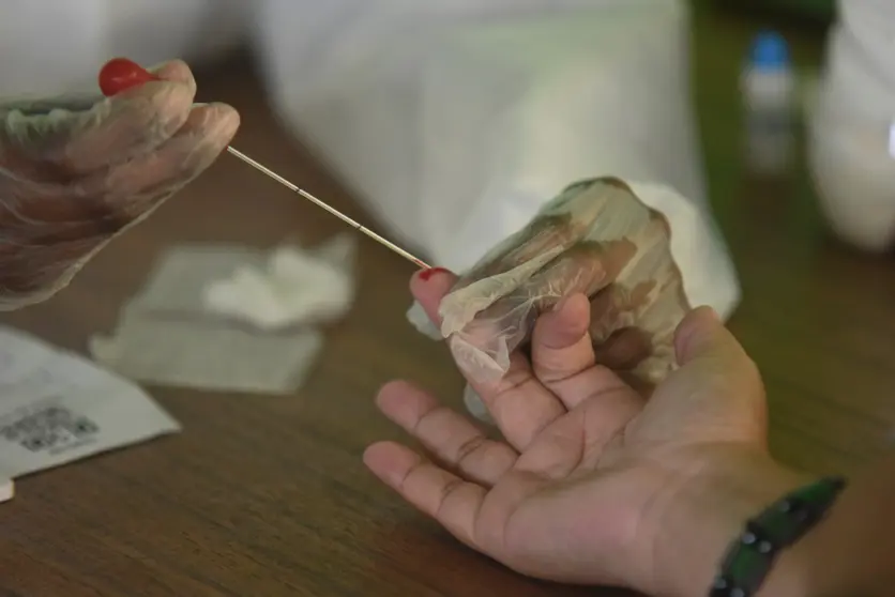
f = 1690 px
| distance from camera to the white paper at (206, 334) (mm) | 768 |
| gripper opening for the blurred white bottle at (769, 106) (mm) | 29 |
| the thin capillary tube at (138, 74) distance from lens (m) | 0.600 |
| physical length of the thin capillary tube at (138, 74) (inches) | 5.3 |
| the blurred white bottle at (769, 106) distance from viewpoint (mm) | 962 |
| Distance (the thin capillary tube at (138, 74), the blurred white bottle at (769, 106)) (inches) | 18.4 |
